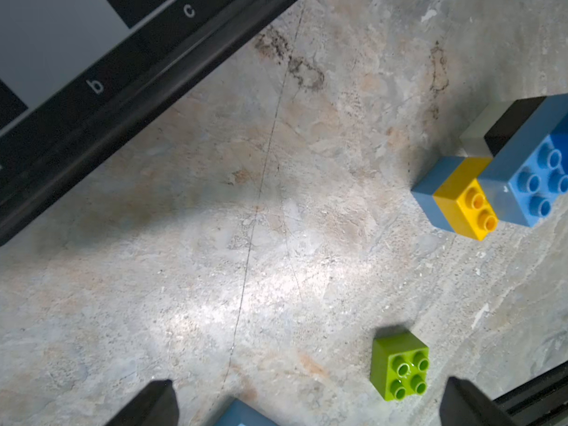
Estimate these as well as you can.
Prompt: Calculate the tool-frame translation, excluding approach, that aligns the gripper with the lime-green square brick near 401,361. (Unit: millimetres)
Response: 60 millimetres to the right, then 78 millimetres down

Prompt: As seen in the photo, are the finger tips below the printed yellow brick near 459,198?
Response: yes

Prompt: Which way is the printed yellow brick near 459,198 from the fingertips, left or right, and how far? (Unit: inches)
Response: 3.3 inches to the right

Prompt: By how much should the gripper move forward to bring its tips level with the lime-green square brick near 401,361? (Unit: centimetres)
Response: 7.6 centimetres

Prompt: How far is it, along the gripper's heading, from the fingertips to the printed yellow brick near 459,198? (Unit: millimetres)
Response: 93 millimetres

